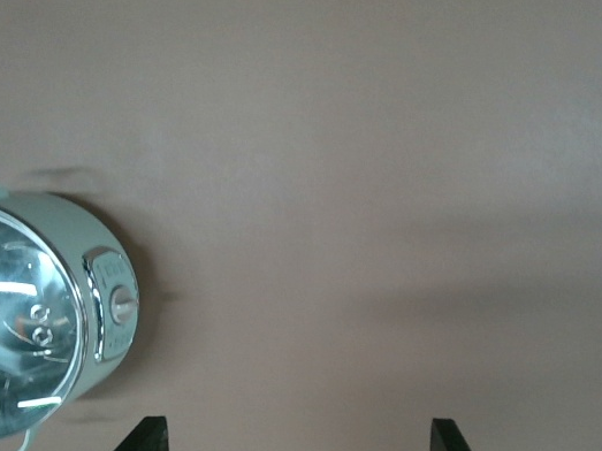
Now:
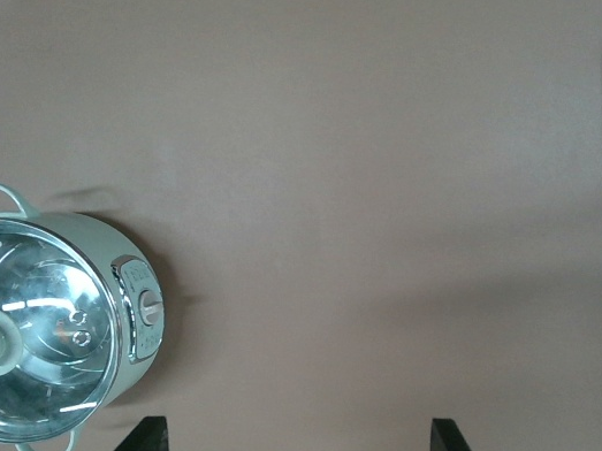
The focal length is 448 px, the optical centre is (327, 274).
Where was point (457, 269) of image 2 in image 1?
[452, 290]
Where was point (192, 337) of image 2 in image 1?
[168, 336]
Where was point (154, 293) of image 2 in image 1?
[129, 290]
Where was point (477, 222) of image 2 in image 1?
[478, 243]
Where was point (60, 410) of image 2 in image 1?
[18, 404]
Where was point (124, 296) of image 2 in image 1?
[94, 290]
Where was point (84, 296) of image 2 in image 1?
[53, 283]
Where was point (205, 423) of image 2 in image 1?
[174, 426]
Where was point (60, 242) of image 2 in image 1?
[25, 227]
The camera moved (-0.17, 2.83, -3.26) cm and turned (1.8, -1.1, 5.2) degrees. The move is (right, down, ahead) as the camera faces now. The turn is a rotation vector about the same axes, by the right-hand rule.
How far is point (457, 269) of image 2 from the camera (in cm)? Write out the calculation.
Same point in image 1: (452, 290)
Lens distortion: small
Without the rotation = (452, 290) rotated by (-1.8, 1.1, -5.2) degrees = (463, 292)
Shift in y = 292 − 269 = 23 px
Pixels from centre = 292 − 274 = 18 px
Depth = (focal length × move down − pixels from centre × move ahead) ÷ shift = (448 × 2.83 − 18 × (-3.26)) ÷ 23 = (1267.84 − (-58.68)) ÷ 23 = 1326.52 ÷ 23 = 57.7 cm
